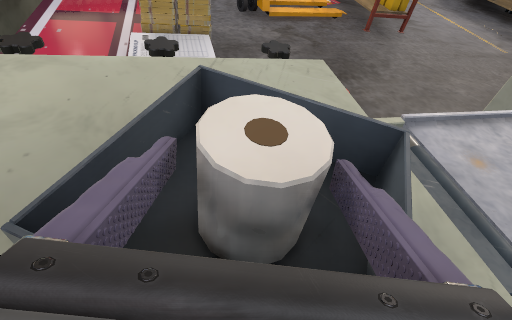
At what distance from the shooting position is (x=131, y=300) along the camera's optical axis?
0.200ft

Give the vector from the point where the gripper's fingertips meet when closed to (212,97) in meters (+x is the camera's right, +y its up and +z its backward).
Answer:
(-0.048, 0.073, -0.114)

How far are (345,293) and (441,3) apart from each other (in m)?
6.403

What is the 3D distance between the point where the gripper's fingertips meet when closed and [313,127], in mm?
48

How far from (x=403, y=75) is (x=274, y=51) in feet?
8.681

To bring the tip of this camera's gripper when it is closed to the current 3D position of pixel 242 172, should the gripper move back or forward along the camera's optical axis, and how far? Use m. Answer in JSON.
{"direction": "back", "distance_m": 0.052}

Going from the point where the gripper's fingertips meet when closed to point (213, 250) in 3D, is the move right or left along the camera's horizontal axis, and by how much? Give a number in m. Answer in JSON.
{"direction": "left", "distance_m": 0.032}

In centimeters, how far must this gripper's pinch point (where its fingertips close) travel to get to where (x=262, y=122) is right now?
3.3

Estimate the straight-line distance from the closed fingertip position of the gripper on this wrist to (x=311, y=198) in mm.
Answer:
48

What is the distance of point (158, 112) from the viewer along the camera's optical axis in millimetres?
254

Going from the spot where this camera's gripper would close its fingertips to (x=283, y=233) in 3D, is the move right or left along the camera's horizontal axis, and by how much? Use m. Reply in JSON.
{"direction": "right", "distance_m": 0.019}

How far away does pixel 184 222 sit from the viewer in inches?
9.60

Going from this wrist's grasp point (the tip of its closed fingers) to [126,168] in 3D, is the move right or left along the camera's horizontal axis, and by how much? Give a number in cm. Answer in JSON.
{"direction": "left", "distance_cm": 6.4}

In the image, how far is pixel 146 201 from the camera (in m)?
0.150

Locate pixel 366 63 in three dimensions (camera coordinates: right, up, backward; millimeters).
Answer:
(1074, 938, -2808)

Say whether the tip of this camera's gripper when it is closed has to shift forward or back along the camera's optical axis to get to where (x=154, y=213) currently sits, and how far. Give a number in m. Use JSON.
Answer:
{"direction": "forward", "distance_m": 0.038}

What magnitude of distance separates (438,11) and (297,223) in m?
5.709

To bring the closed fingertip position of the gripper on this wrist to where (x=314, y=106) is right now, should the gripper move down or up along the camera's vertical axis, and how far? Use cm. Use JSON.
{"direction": "up", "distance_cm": 5.6}

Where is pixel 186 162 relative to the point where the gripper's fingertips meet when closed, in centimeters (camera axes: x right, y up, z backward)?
(-7.0, 0.0, -8.4)

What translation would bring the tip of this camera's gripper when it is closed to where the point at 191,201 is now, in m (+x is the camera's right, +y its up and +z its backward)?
(-0.058, -0.034, -0.052)
